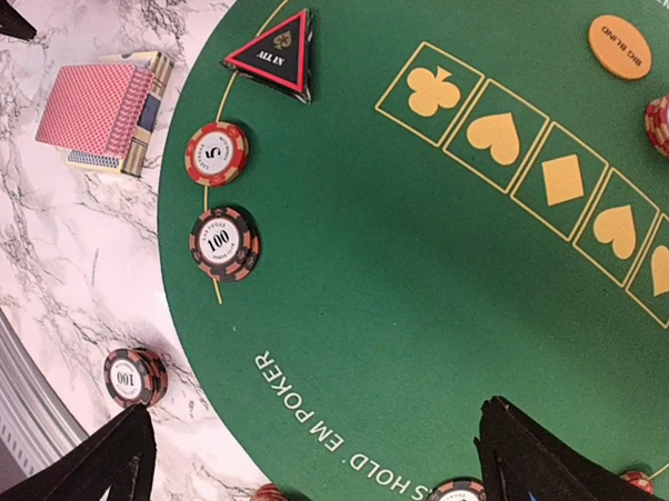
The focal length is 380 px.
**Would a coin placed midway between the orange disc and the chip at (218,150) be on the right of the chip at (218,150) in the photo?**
Yes

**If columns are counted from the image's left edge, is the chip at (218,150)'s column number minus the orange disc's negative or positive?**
Negative

